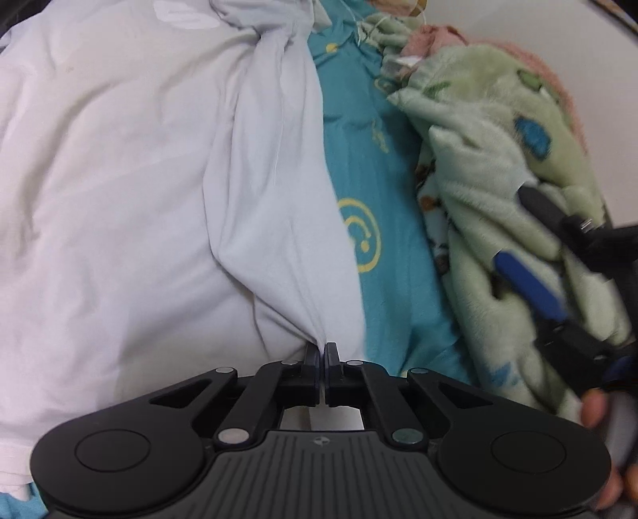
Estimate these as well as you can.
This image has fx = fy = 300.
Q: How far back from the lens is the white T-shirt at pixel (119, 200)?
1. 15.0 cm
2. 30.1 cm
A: 1
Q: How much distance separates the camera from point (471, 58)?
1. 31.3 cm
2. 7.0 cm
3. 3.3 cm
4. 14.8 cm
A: 1
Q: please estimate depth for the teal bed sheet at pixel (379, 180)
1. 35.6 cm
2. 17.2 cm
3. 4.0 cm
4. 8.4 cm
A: 1
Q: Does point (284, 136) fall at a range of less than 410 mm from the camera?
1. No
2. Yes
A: 2
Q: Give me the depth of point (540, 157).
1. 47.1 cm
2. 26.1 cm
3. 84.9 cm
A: 2
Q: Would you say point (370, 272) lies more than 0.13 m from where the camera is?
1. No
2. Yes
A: 2
